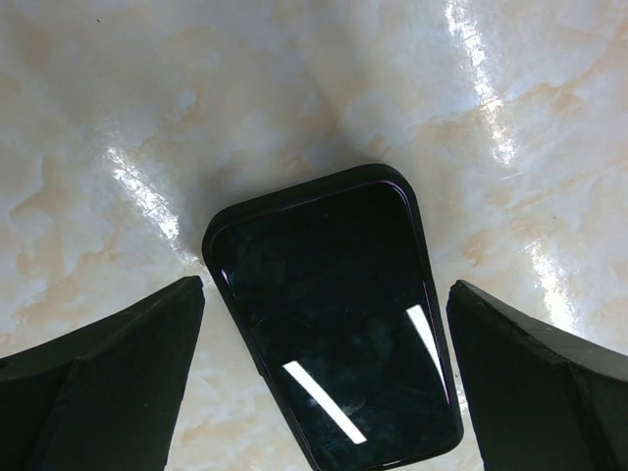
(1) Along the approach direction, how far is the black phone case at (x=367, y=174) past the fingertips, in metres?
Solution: 0.025 m
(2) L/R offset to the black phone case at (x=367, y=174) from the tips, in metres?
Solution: Right 0.015 m
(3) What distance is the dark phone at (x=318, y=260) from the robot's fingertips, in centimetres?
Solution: 1.1 cm
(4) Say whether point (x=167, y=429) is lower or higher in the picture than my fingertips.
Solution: Lower
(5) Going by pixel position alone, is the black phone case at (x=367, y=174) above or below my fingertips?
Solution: Above
